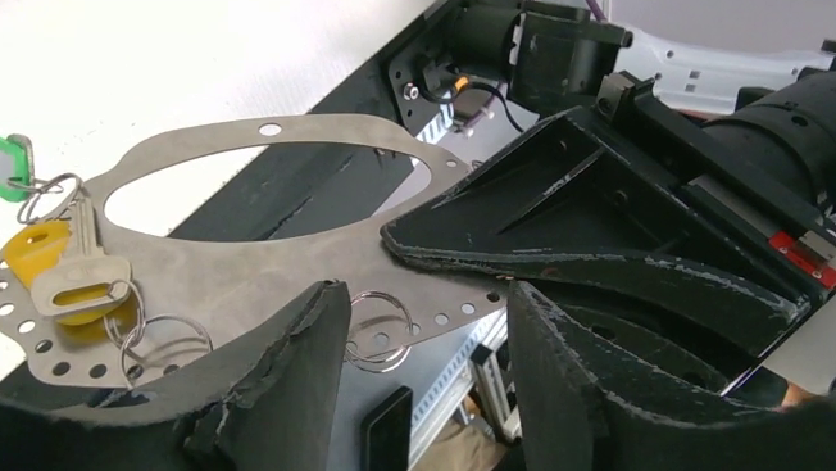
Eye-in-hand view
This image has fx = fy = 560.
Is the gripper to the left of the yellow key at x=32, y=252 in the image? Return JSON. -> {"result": false}
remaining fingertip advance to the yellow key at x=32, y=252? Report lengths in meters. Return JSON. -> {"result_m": 0.018}
